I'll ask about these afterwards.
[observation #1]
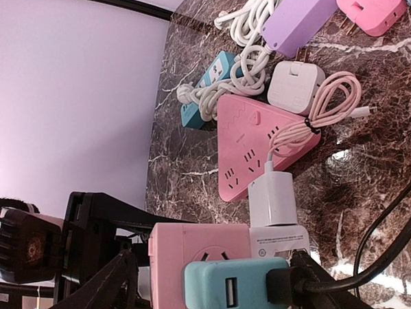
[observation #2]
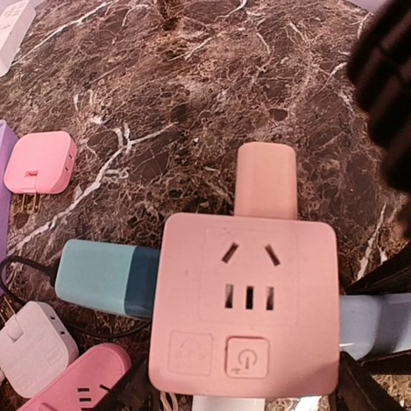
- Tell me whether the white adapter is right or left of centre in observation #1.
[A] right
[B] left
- [A]
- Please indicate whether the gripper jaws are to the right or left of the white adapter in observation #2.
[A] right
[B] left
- [A]
